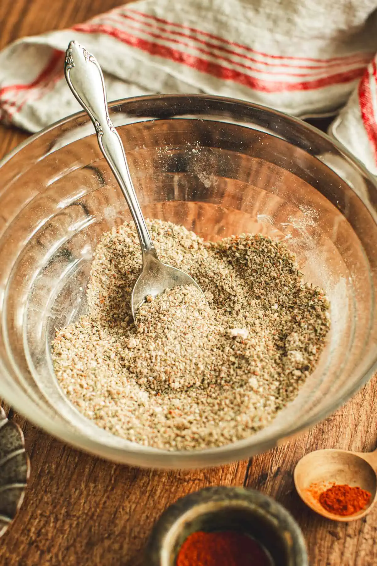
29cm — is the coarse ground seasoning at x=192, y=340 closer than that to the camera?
No.

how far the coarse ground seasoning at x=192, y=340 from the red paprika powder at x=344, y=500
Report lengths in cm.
Approx. 11.2cm.

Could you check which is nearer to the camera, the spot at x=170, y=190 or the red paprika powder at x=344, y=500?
The red paprika powder at x=344, y=500.

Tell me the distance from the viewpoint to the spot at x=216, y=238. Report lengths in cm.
Approx. 47.7cm.

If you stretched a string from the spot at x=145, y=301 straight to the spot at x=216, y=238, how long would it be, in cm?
Approx. 6.4cm.

